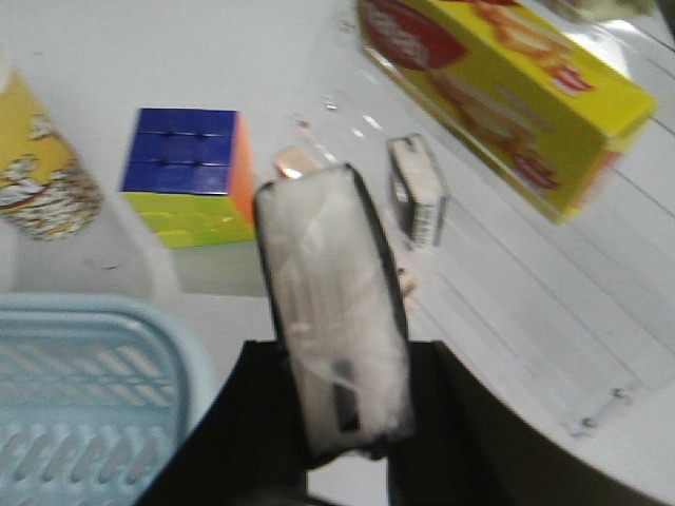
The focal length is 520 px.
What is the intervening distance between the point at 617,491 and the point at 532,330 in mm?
406

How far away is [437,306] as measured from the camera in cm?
46.2

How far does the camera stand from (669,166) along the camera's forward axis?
52.5 centimetres

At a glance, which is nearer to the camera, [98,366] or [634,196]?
[98,366]

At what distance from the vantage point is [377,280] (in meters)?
0.091

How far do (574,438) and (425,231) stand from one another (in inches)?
8.02

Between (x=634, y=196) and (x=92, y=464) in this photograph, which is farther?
(x=634, y=196)

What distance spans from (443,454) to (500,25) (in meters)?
0.267

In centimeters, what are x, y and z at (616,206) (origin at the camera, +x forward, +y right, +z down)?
(50.5, 27.2, -3.3)

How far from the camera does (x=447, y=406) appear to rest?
0.092 meters

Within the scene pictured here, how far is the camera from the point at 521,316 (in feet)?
1.496

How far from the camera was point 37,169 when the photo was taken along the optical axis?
42.2cm

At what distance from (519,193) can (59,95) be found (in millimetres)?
516

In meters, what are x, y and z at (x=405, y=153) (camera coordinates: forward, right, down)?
(0.356, 0.049, -0.060)

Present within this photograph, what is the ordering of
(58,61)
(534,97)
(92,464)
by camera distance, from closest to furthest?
(534,97) < (92,464) < (58,61)

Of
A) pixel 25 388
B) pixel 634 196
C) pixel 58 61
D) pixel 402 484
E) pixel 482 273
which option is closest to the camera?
pixel 402 484

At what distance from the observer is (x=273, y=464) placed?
0.077 metres

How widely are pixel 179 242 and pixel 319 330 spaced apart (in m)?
0.423

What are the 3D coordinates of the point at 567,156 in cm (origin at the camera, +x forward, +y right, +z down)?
(28.4, 12.7, -4.6)

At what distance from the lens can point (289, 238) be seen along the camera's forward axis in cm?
9.3

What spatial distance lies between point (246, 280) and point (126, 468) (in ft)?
0.577

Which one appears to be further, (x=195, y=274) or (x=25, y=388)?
(x=195, y=274)

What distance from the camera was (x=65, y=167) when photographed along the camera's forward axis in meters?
0.452
